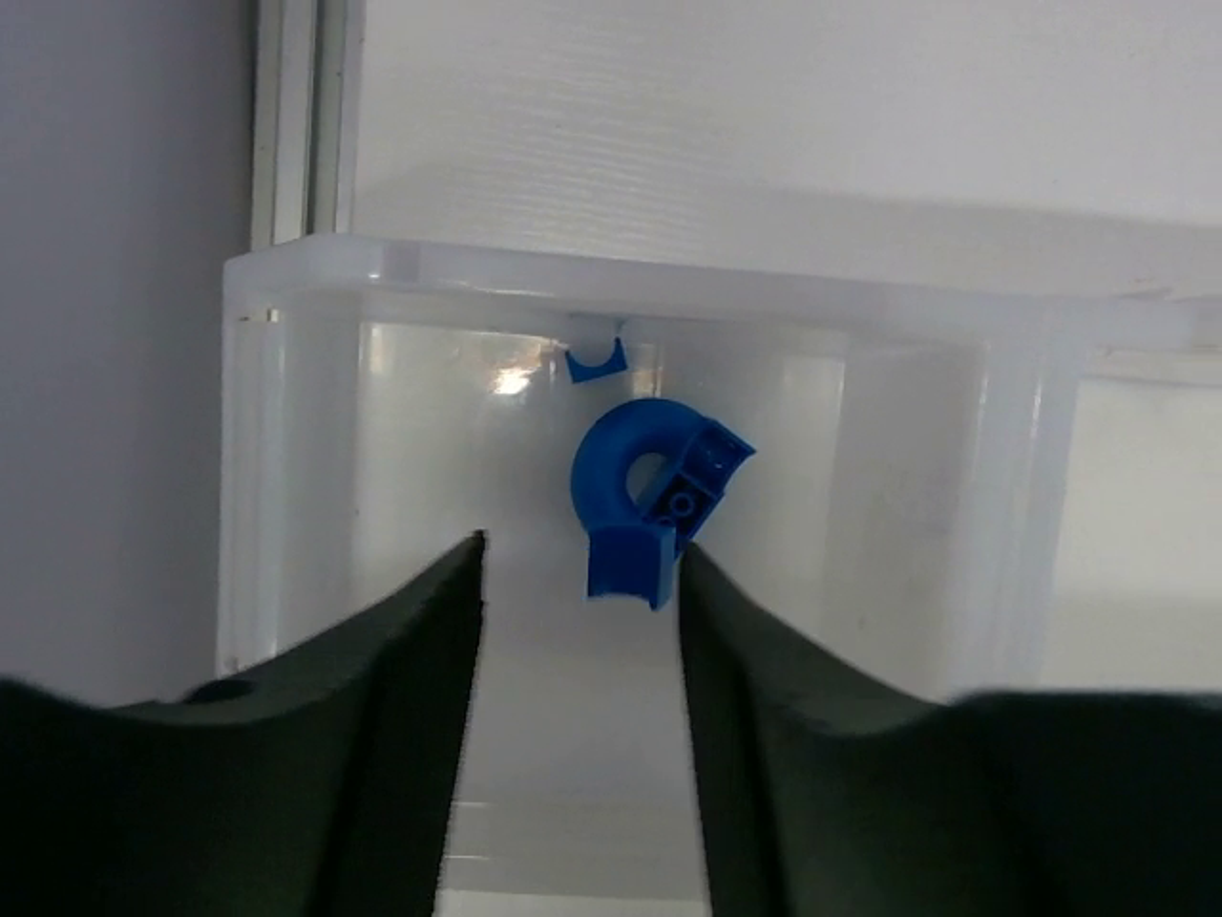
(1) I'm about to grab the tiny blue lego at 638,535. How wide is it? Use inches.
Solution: 1.5
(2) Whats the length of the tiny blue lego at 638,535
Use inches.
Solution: 2.2
